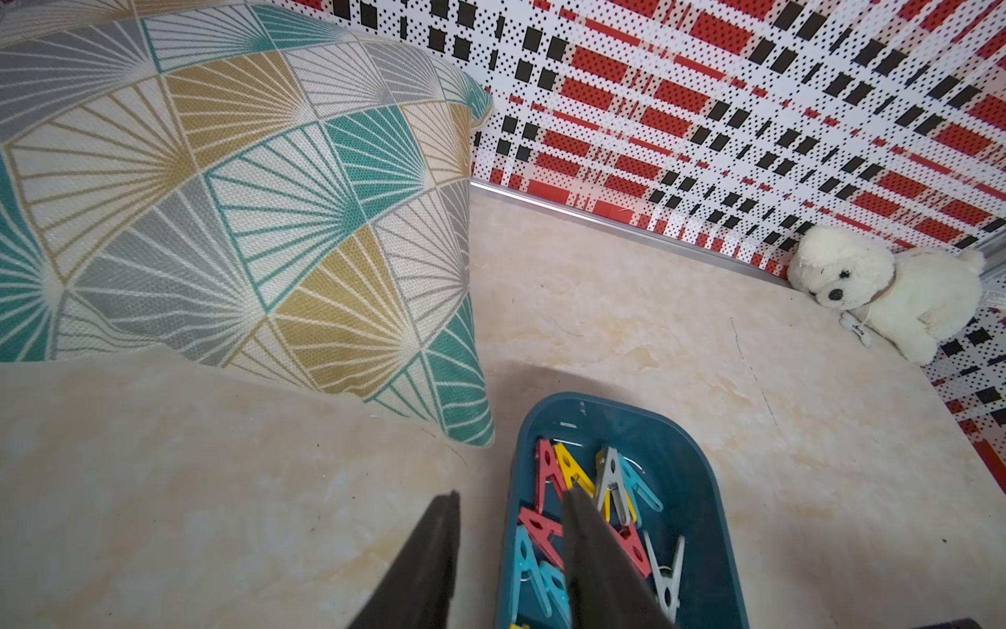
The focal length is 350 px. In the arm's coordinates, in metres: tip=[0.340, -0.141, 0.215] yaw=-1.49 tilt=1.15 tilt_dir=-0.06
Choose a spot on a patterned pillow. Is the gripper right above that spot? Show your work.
Patterned pillow: at (236, 173)
Where the gripper would land: (424, 570)
Gap right in the image ≈ -0.137 m
Gap up in the image ≈ 0.150 m
Image right, in the arm's axes = (cos(yaw), sin(yaw)) = (cos(-1.49), sin(-1.49)) = (0.081, -0.997)
Image up, in the arm's axes = (-sin(yaw), cos(yaw)) = (0.997, 0.081)
Move = gap right * image right + gap up * image up = -0.137 * (0.081, -0.997) + 0.150 * (0.997, 0.081) = (0.138, 0.149) m
Goal = tip + move = (0.340, -0.141) + (0.138, 0.149) = (0.478, 0.008) m
Length of the move = sqrt(0.138^2 + 0.149^2) = 0.203 m
Lined up (within 0.02 m)? 0.203 >= 0.02, so no
